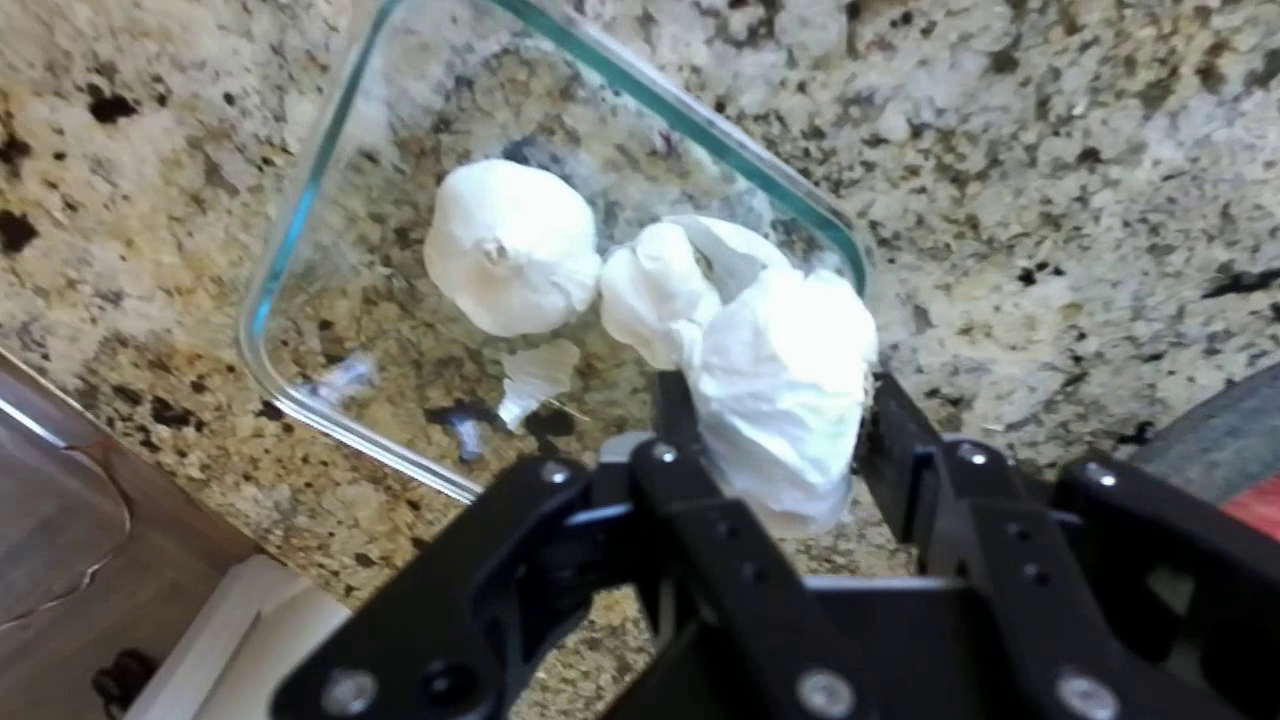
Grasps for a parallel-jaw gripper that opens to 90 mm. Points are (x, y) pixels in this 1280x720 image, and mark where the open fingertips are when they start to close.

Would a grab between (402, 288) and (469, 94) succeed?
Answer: No

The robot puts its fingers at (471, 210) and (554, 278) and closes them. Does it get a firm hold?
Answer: No

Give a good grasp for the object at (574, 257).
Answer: [[408, 176], [624, 300]]

